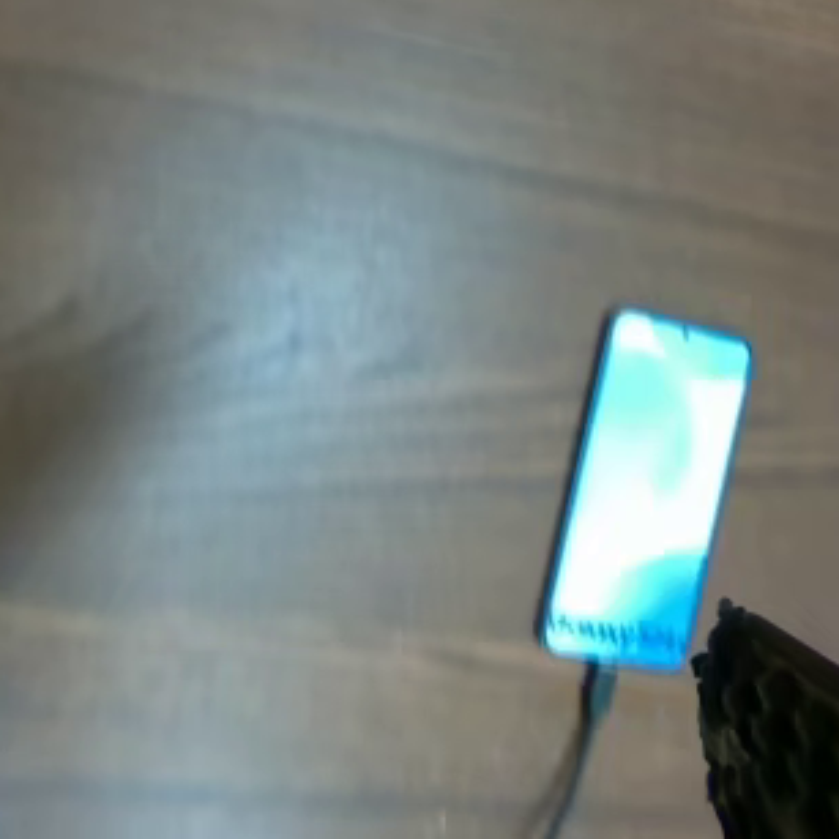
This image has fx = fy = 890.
Question: Tell me how long the phone is, end to end. Tell me briefly.
Answer: Probably 158 mm.

Question: At what distance from the camera does the phone appear? Tell me briefly.
Answer: Maybe 404 mm.

